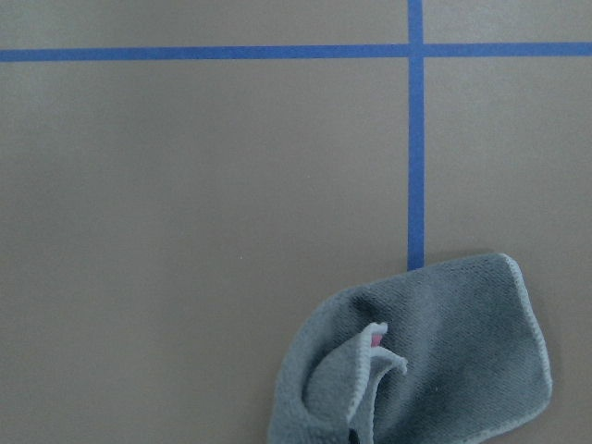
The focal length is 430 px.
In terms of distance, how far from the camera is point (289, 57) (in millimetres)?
300

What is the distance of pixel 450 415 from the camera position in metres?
0.24

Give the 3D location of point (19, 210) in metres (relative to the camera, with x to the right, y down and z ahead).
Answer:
(-0.194, -0.007, 0.299)

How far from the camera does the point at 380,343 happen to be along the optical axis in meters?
0.24

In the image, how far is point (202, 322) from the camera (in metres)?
0.27

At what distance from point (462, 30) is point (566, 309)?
19.2 centimetres

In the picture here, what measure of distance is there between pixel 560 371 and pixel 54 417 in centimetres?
30.8

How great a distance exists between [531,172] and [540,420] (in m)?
0.15

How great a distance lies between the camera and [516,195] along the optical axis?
0.876ft

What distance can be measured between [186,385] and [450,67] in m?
0.27

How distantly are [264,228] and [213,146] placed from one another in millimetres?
68

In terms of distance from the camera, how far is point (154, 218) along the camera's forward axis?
0.29 m

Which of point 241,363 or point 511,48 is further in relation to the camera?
point 511,48

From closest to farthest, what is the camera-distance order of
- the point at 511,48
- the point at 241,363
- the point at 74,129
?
the point at 241,363
the point at 511,48
the point at 74,129

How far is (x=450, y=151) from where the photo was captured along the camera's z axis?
10.88 inches

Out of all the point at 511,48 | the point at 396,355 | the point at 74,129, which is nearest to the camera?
the point at 396,355

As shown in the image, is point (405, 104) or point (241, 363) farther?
point (405, 104)

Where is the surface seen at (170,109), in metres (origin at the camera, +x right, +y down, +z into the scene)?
(-0.089, -0.078, 0.302)

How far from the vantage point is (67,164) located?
11.88 inches

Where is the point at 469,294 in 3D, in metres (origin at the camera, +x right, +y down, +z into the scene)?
(0.102, 0.044, 0.254)

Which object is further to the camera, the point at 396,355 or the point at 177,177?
the point at 177,177

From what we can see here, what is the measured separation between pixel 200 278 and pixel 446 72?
21.3 centimetres

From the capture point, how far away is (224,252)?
27.9cm
